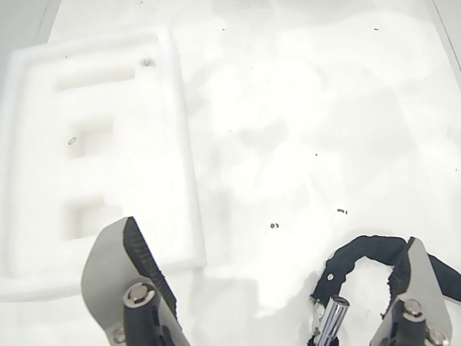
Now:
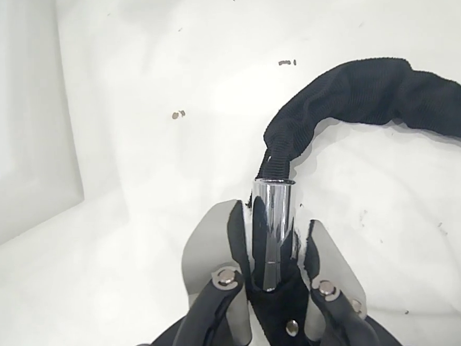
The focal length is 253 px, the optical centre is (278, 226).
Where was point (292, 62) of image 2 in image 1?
[345, 211]
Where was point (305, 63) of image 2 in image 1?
[353, 216]
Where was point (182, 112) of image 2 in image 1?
[276, 225]
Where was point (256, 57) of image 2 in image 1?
[325, 201]
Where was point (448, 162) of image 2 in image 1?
hidden
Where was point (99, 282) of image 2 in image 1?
[213, 321]
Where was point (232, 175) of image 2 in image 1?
[302, 273]
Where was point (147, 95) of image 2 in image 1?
[255, 205]
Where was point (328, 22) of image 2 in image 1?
[368, 190]
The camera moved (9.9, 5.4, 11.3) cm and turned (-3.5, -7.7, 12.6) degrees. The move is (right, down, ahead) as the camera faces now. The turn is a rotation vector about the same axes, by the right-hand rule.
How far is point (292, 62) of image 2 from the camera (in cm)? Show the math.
In image 1: (345, 211)
Lens distortion: small
Without the rotation = (345, 211) rotated by (3.5, 7.7, -12.6) degrees = (376, 176)
Shift in y = 176 - 62 = 114 px
Pixels from centre = 176 - 226 = -50 px
Depth = (focal length * move down - pixels from centre * move ahead) / shift = (253 * 5.4 - (-50) * 11.3) / 114 = (1366.2 - (-565)) / 114 = 1931.2 / 114 = 16.9 cm
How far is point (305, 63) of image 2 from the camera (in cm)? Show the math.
In image 1: (353, 216)
Lens distortion: small
Without the rotation = (353, 216) rotated by (3.5, 7.7, -12.6) degrees = (386, 179)
Shift in y = 179 - 63 = 116 px
Pixels from centre = 179 - 226 = -47 px
Depth = (focal length * move down - pixels from centre * move ahead) / shift = (253 * 5.4 - (-47) * 11.3) / 116 = (1366.2 - (-531.1)) / 116 = 1897.3 / 116 = 16.4 cm
